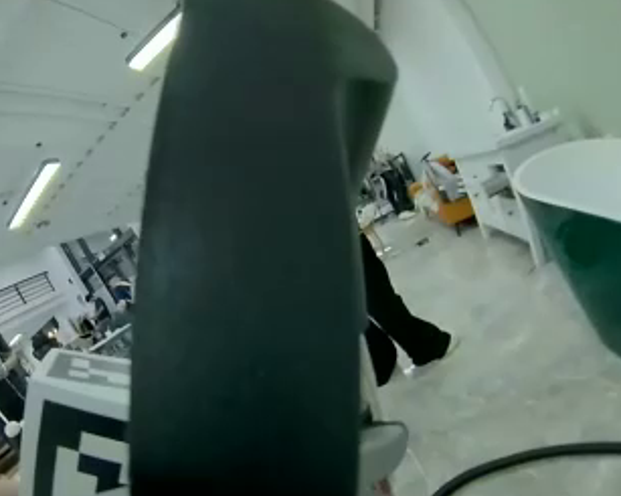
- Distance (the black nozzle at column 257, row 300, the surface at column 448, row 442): 120.7 centimetres
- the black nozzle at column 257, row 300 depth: 5.9 centimetres
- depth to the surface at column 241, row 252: 6.1 centimetres
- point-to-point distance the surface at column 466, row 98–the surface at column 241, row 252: 337.7 centimetres
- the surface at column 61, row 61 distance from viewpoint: 177.0 centimetres
